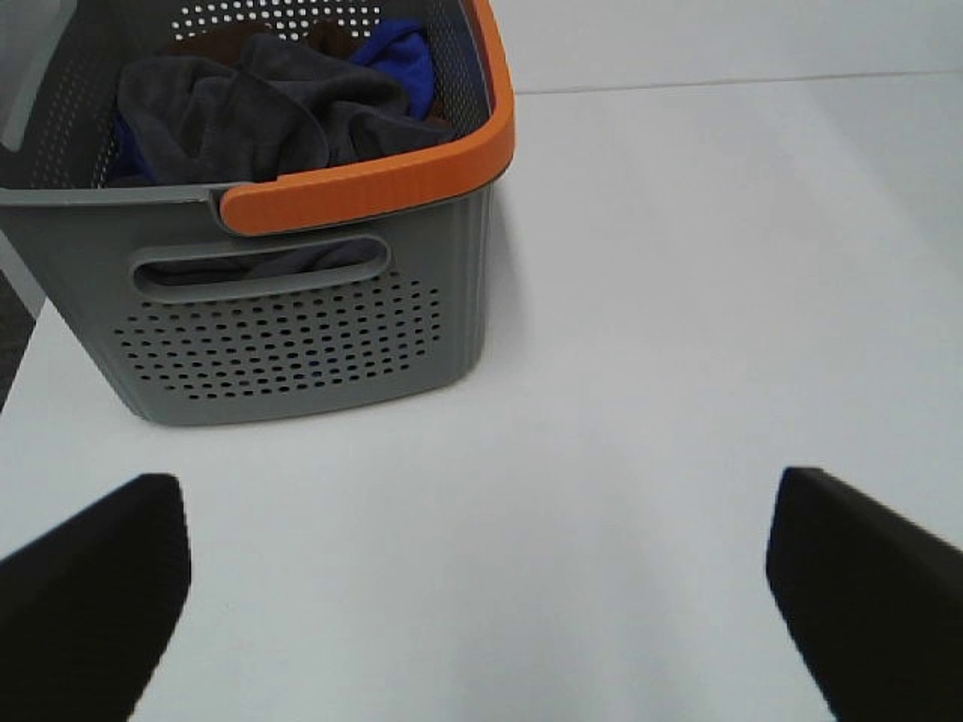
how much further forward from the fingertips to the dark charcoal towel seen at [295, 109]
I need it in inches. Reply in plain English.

Along the gripper's pointing direction, the dark charcoal towel seen at [295, 109] lies ahead of the fingertips by 16.0 inches.

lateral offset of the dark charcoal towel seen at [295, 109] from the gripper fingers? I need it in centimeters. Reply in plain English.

The off-center distance of the dark charcoal towel seen at [295, 109] from the gripper centerline is 11.4 centimeters to the left.

